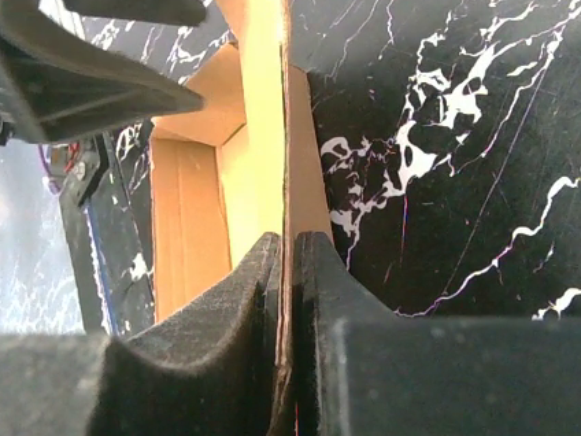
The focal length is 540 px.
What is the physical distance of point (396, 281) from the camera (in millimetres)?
248

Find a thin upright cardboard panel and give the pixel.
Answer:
(267, 52)

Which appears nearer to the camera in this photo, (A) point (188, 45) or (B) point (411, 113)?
(B) point (411, 113)

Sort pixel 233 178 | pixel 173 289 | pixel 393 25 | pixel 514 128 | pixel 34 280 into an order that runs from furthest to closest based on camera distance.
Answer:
pixel 34 280
pixel 233 178
pixel 173 289
pixel 393 25
pixel 514 128

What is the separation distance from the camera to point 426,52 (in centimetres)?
24.4

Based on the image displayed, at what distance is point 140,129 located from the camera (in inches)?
18.47

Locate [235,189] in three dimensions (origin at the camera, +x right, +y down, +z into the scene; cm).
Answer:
(-3.4, -1.8, 33.8)

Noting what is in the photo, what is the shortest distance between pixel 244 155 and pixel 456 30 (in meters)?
0.151

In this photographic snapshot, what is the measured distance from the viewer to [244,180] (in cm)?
33.2

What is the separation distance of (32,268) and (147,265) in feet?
0.970

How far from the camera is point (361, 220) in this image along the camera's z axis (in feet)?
0.879

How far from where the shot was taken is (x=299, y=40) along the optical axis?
0.316m

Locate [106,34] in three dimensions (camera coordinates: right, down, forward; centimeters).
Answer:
(-19.0, -18.9, 55.3)

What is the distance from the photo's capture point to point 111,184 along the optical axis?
50.9 cm

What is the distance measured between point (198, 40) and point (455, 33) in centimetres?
23.4

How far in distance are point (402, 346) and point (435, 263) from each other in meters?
0.206

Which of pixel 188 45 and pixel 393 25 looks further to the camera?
pixel 188 45

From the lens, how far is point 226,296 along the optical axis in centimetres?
9.7
